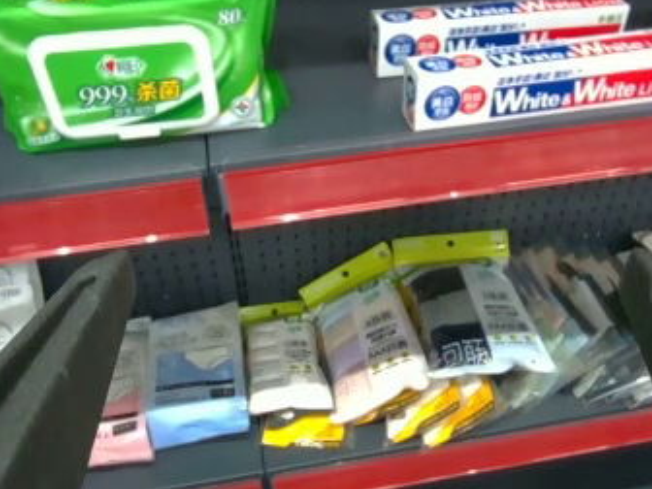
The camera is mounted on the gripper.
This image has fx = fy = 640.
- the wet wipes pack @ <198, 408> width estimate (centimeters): 10.6
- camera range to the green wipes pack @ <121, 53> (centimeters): 41.1
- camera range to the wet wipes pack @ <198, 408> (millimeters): 736
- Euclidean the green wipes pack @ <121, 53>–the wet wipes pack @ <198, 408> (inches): 17.1
